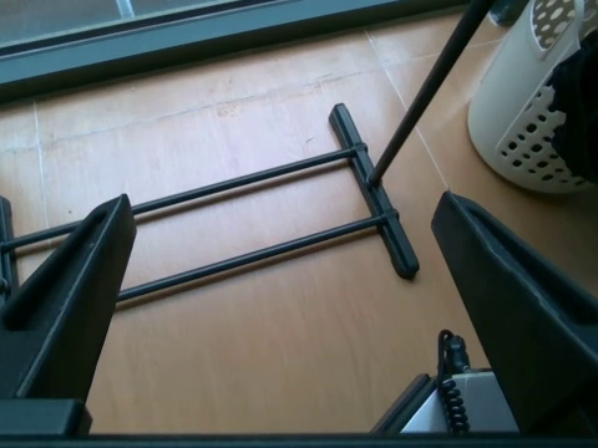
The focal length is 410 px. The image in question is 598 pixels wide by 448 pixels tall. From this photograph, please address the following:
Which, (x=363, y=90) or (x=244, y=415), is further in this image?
(x=363, y=90)

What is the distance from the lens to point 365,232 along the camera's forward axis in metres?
0.84

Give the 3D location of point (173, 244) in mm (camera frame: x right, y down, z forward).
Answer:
(-252, 41, 796)

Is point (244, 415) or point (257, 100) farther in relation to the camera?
point (257, 100)

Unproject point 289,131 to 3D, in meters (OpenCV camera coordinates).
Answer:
(-0.024, -0.210, 0.924)

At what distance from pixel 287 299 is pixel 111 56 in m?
0.69

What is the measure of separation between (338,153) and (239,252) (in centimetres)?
29.7

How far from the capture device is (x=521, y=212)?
0.90m

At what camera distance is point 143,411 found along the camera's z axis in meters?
0.68

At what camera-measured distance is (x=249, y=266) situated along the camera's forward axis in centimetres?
79.4

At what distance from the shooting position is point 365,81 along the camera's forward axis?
100.0cm

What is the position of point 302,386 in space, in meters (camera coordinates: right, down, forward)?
(0.004, 0.287, 0.720)

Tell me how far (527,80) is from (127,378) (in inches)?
34.71

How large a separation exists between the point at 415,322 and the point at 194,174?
1.750 ft

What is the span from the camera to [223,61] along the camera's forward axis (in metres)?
0.99

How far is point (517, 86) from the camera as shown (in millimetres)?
777

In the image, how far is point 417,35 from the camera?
1075mm

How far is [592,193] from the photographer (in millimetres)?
933

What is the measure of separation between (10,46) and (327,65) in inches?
29.79

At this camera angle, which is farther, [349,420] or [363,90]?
[363,90]

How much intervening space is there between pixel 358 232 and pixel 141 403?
1.698 ft
